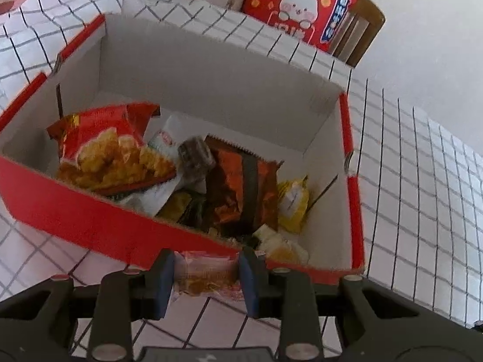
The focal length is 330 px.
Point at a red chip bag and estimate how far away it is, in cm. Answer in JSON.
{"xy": [105, 157], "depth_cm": 22.3}
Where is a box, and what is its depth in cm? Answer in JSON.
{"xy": [266, 105], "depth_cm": 36.2}
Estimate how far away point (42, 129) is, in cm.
26.4
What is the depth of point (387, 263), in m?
0.336
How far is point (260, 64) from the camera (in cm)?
32.9
